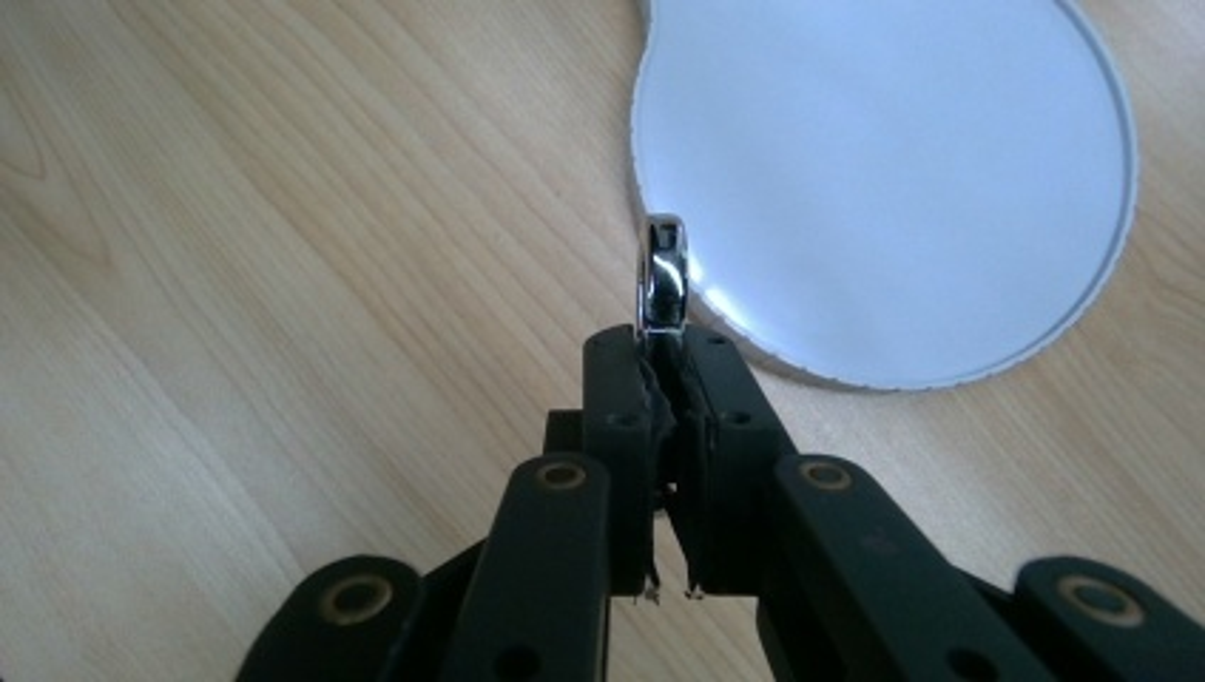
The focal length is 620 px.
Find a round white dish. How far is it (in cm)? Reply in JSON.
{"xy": [879, 157], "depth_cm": 20.6}
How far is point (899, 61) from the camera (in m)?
0.213
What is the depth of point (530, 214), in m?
0.213
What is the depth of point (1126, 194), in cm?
20.5
